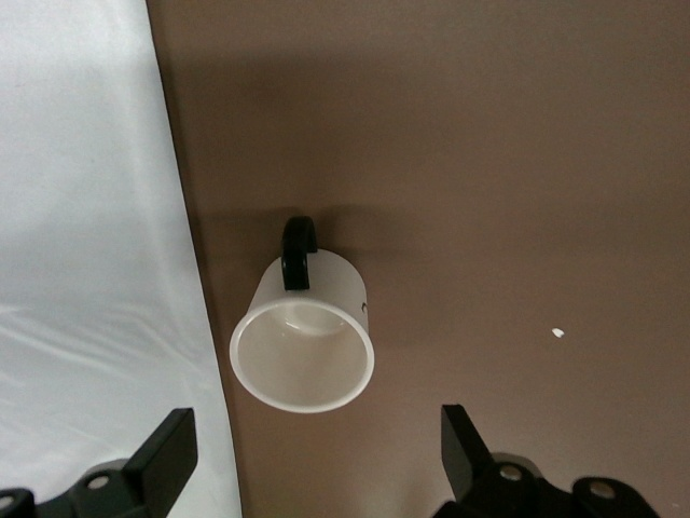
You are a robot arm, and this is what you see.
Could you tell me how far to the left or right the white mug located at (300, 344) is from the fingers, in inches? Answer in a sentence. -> The TCP must translate sideways to align with the white mug located at (300, 344), by 1 in to the left.
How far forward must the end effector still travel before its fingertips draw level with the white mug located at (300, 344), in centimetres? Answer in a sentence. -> Measured along the approach axis, the fingertips are short of the white mug located at (300, 344) by 20 cm.
